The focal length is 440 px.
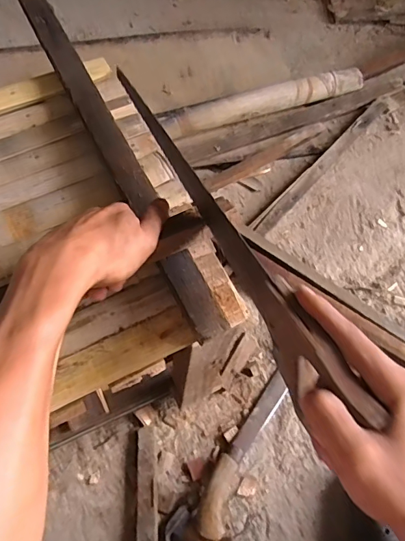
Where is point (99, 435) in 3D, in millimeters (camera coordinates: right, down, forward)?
(-173, 276, 761)

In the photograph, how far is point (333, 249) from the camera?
901 millimetres

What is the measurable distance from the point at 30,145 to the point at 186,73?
709 millimetres

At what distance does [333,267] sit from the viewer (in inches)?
35.11

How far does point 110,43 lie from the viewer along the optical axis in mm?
1113

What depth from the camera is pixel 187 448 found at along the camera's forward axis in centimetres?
76.5

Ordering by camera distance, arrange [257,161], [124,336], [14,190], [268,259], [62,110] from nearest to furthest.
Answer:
[124,336] < [14,190] < [62,110] < [268,259] < [257,161]

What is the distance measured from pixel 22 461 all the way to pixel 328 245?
2.570 ft

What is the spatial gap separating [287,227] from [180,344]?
579 mm

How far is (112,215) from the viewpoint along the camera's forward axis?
0.358 meters

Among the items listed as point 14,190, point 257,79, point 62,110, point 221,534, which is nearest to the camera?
point 14,190

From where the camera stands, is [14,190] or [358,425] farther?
[14,190]

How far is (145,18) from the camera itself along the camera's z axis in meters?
1.204

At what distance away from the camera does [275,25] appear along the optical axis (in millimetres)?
1221

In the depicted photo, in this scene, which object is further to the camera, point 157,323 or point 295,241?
point 295,241

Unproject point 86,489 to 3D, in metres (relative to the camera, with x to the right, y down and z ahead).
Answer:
(-0.183, 0.346, 0.722)

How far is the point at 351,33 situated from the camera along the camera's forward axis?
3.928 ft

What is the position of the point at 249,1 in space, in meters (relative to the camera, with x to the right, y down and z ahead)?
(0.138, -0.792, 1.260)

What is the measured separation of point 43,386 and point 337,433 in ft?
0.545

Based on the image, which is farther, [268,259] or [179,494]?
[268,259]

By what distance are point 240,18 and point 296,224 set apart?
2.315 feet

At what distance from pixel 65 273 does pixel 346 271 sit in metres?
0.714

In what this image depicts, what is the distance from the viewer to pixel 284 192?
0.950 m
